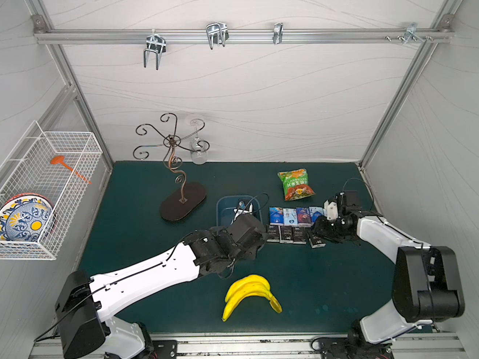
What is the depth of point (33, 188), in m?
0.73
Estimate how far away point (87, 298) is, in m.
0.41
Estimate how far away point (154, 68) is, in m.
0.75
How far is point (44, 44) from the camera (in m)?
0.82
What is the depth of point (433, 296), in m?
0.46
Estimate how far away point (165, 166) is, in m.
0.78
